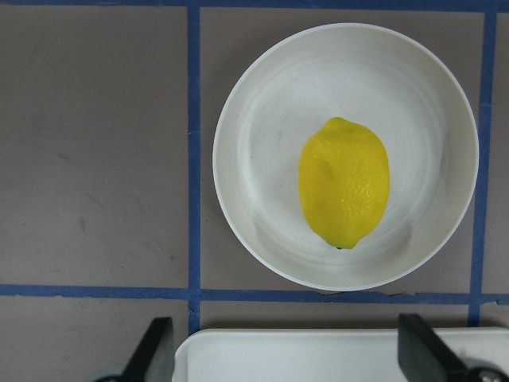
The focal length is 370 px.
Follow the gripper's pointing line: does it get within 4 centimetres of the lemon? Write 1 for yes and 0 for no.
0
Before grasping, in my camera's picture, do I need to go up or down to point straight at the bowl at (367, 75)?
Up
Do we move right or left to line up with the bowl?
Right
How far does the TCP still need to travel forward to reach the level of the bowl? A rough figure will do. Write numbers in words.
Fifteen centimetres
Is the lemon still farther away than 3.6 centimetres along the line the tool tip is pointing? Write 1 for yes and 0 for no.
1
